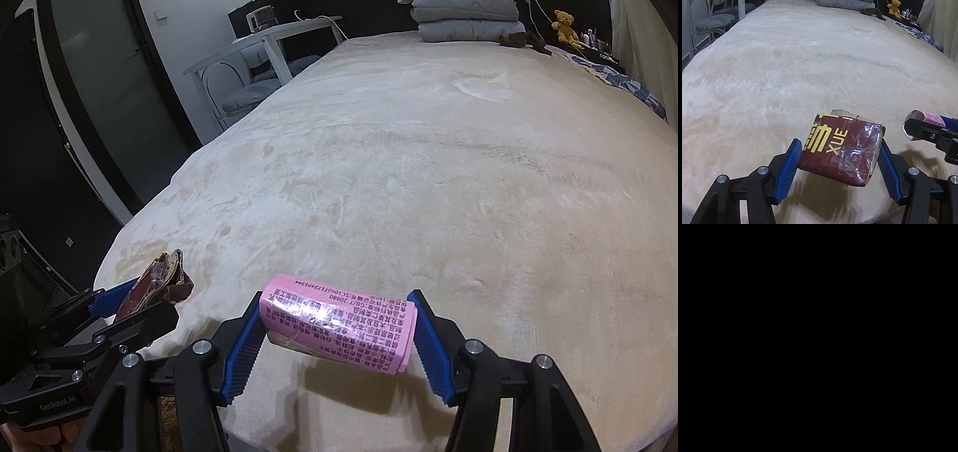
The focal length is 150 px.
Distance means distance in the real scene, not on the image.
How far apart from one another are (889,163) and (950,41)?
1.829m

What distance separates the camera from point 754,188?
0.064m

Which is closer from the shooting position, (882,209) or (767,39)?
(882,209)

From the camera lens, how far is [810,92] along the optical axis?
0.265m

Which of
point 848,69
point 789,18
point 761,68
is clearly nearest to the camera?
point 761,68

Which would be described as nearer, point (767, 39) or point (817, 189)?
point (817, 189)

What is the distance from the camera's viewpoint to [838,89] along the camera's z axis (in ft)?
0.934

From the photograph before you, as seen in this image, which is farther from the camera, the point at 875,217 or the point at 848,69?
the point at 848,69

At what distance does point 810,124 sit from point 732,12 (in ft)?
5.050

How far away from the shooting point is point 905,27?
1.247m

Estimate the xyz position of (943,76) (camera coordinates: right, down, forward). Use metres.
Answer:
(0.486, -0.137, 0.437)

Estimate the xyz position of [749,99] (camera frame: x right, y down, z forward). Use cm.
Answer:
(-11.7, -1.9, 22.9)

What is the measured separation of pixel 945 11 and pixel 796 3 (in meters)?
1.690

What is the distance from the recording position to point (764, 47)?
0.320 meters

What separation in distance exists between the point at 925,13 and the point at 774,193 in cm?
238.7

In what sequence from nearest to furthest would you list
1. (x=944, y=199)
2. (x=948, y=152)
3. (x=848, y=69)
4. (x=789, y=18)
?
(x=944, y=199), (x=948, y=152), (x=848, y=69), (x=789, y=18)

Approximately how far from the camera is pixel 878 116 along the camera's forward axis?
25.2 centimetres

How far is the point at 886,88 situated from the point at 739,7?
39.43 inches

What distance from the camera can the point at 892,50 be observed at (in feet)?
1.559

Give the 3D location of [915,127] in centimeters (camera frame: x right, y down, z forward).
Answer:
(9.9, 1.7, 13.4)

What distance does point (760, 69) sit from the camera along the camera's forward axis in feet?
0.943

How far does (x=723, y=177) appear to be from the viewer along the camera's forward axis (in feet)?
0.221

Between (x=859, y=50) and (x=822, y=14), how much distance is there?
0.567 m
